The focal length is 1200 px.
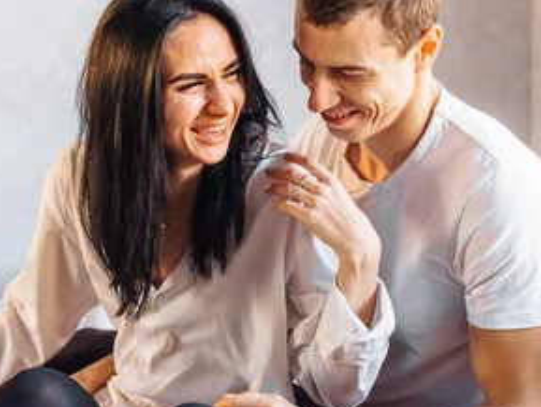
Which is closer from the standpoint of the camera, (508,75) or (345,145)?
(345,145)

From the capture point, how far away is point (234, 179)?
1.47 metres

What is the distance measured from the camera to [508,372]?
4.46 feet

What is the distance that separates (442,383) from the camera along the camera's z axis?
148cm

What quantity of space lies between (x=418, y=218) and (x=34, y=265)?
1.67 ft

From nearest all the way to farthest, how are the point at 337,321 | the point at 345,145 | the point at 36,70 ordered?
the point at 337,321
the point at 345,145
the point at 36,70

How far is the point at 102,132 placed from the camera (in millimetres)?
1426

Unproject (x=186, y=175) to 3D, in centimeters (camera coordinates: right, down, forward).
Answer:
(-10, -3, 149)

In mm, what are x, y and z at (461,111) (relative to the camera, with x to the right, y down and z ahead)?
(233, -112, 1473)

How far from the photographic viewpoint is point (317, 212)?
132 centimetres

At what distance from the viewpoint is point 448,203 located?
4.63 feet

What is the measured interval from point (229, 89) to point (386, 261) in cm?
29

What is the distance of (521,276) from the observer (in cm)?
134

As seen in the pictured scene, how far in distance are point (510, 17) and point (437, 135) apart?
1.58 m

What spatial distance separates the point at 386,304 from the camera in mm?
1364

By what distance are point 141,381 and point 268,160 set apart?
327 millimetres

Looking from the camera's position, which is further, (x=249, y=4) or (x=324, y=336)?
(x=249, y=4)

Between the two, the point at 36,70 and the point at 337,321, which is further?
the point at 36,70

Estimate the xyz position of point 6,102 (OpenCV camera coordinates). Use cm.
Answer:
(-54, -20, 241)

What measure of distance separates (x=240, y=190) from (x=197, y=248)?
0.09m

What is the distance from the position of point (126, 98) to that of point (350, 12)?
276mm

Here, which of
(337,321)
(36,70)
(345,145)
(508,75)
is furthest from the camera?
(508,75)

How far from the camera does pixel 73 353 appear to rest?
1889 mm
